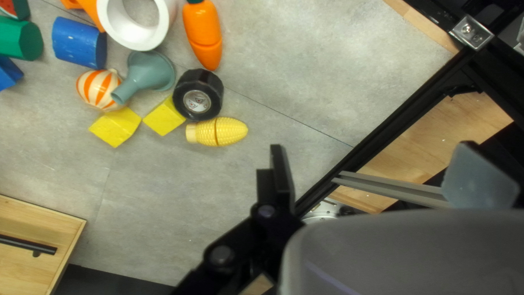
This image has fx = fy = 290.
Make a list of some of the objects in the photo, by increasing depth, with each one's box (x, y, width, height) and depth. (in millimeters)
1. white ring: [97, 0, 80, 51], 269 mm
2. orange toy carrot: [183, 0, 39, 71], 275 mm
3. blue block: [52, 17, 55, 52], 294 mm
4. green cylinder block: [0, 16, 43, 45], 308 mm
5. orange striped ball: [76, 69, 48, 42], 313 mm
6. black tape roll: [172, 69, 52, 52], 332 mm
7. yellow block: [143, 96, 43, 40], 355 mm
8. yellow block: [89, 107, 52, 41], 371 mm

